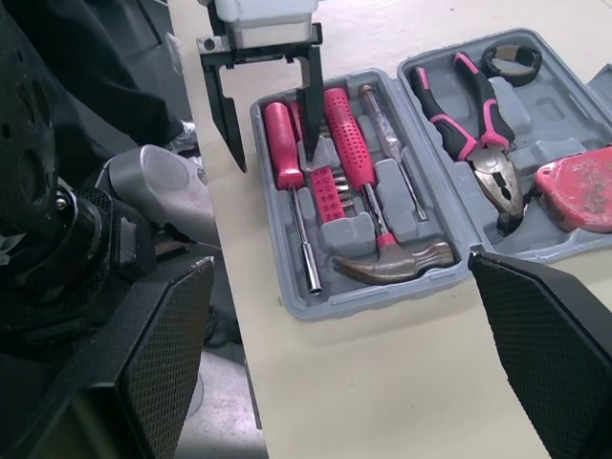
Q: Distance, the hammer seen at (392, 263) to the pliers seen at (491, 122), in millimeters? Just the number.
A: 135
Q: Looking at this photo, what's the depth of the pink bit strip seen at (320, 183), in millimeters? Just the number.
A: 279
Q: camera distance: the hammer seen at (392, 263) less than the pliers seen at (491, 122)? Reply YES or NO.
A: YES.
Q: Judging from the image, how far is the tool case seen at (382, 292) from the red-handled screwdriver seen at (279, 139), in millimeters? Just the number.
A: 146
Q: Measure how much further back pixel (322, 101) is relative to the tool case seen at (382, 292). Measure in millimeters. Just the number.
A: 40
Q: I'd like the distance from the camera to the red-handled screwdriver seen at (279, 139). Measure in millimeters. Just the number.
A: 299
Q: How far away does pixel (282, 441) sit from the point where this was shot, in millimeters? Just the number.
A: 212
Q: Depth of pixel (401, 257) from the viewer, in millimeters? Just the number.
A: 243
